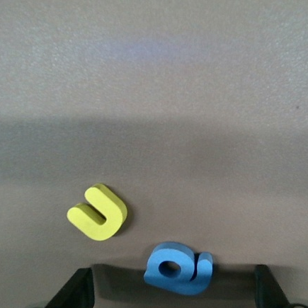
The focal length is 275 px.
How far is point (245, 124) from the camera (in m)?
0.13
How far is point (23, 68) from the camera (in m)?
0.13
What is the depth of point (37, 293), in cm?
15.5
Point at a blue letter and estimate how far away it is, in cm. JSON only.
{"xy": [177, 269], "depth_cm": 14.5}
